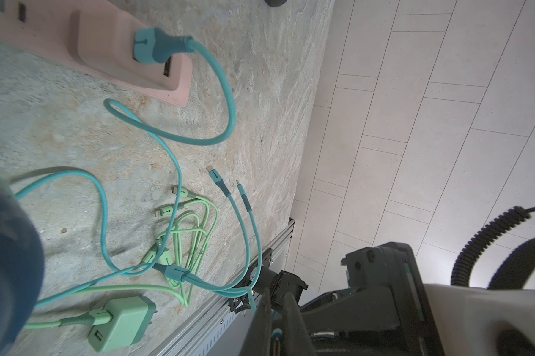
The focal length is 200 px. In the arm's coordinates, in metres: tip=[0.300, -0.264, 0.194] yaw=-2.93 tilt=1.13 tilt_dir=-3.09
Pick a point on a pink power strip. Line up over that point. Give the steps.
Pink power strip: pixel (46, 41)
Spot straight below the gripper: (75, 196)
Offset right in the picture ≈ 0.020 m (measured parallel to the ground, though from here the point appears left of the landing spot)
Offset up in the picture ≈ 0.096 m
Picture right, in the arm's axes = (cos(yaw), sin(yaw)) = (cos(-2.93), sin(-2.93)) = (-0.978, -0.210)
Picture up, in the arm's axes = (-sin(yaw), cos(yaw)) = (0.210, -0.978)
Move = offset right * picture right + offset up * picture up = 0.020 * (-0.978, -0.210) + 0.096 * (0.210, -0.978) = (0.001, -0.098) m
Target = tip + move = (0.300, -0.264) + (0.001, -0.098) = (0.301, -0.362) m
Distance to move = sqrt(0.001^2 + (-0.098)^2) = 0.098 m
Lined up before moving (within 0.02 m)? 0.098 >= 0.02, so no
